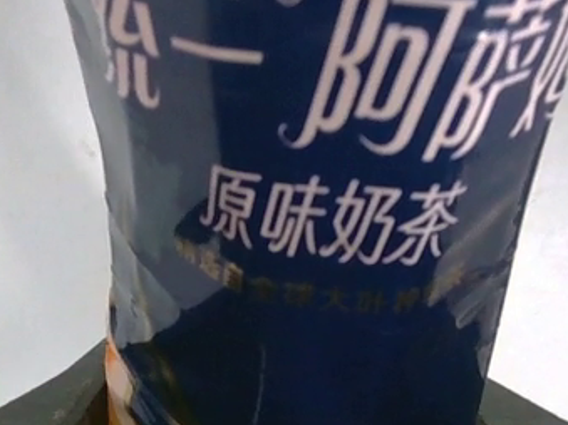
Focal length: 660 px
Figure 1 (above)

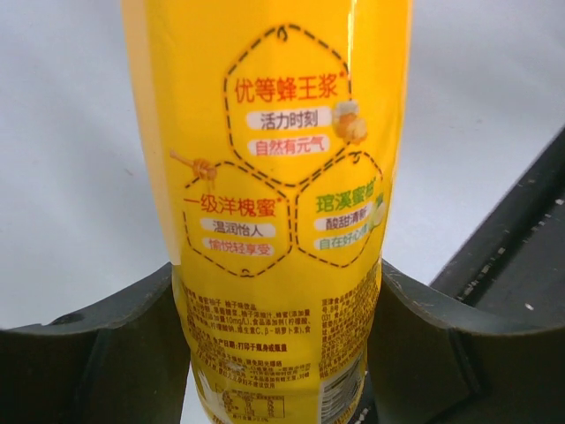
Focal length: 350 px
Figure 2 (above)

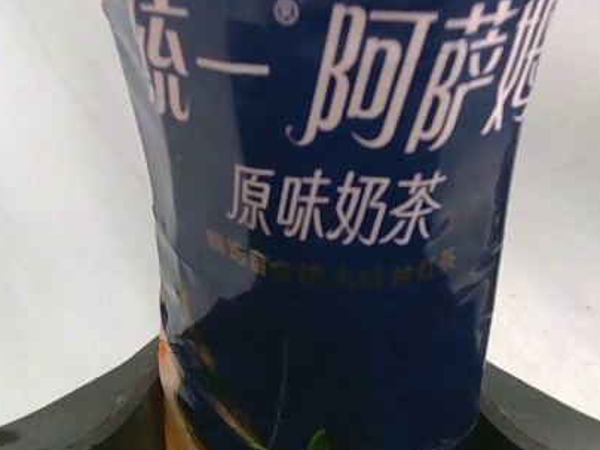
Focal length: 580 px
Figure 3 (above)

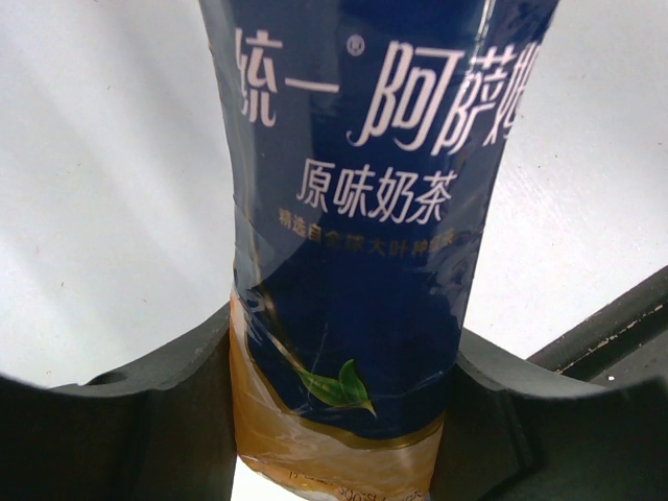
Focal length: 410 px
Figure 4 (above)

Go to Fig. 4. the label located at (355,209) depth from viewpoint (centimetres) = 6.1
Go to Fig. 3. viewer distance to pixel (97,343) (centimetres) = 38.9
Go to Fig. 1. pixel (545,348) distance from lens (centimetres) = 30.2
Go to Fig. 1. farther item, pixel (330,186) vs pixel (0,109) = pixel (0,109)
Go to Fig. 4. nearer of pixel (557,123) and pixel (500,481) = pixel (500,481)
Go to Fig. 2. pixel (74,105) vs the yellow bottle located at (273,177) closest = yellow bottle located at (273,177)
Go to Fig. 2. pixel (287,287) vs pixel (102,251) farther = pixel (102,251)
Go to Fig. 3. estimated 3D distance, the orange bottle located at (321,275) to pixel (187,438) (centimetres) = 4.1
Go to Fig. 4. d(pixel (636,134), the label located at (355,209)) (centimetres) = 28.1
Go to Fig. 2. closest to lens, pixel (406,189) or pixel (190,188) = pixel (190,188)
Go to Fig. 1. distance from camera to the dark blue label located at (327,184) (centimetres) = 6.0
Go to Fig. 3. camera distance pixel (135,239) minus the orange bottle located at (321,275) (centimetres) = 34.0
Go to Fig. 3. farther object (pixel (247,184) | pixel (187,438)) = pixel (187,438)
